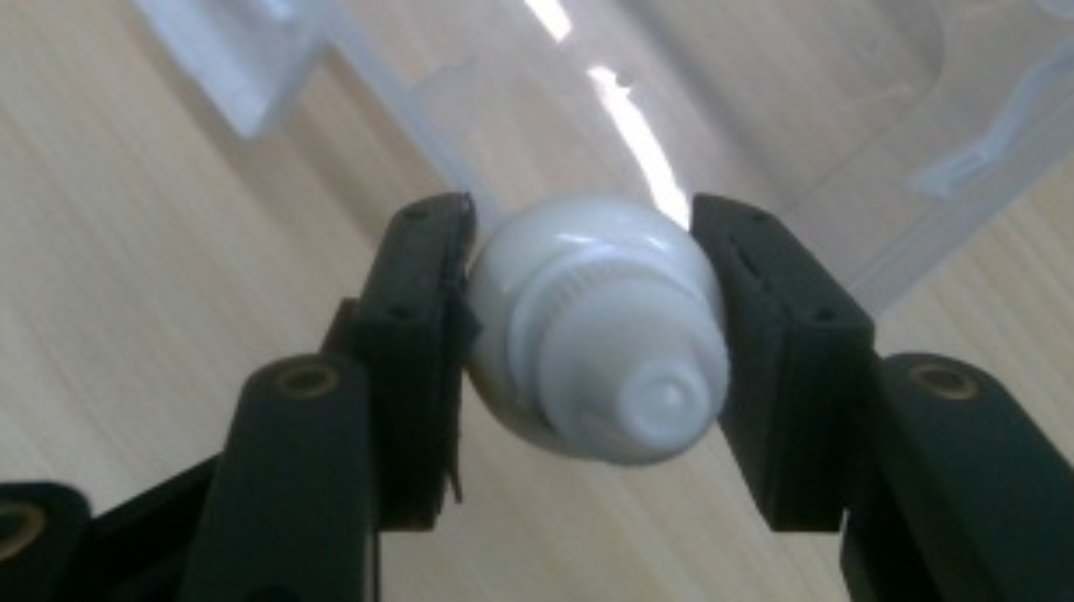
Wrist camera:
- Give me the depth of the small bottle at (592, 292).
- 7.7 cm
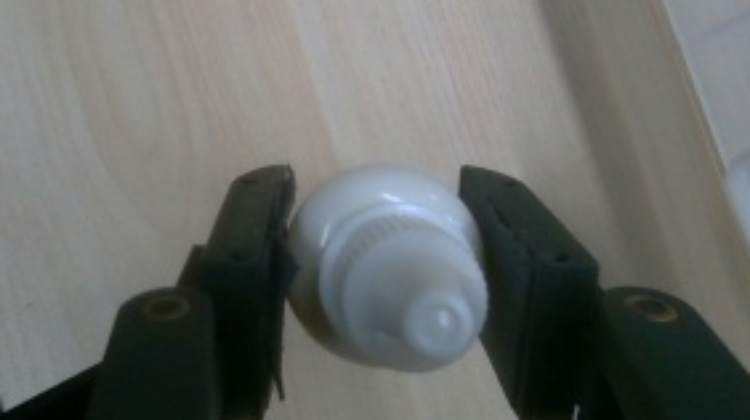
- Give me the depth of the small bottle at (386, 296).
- 7.3 cm
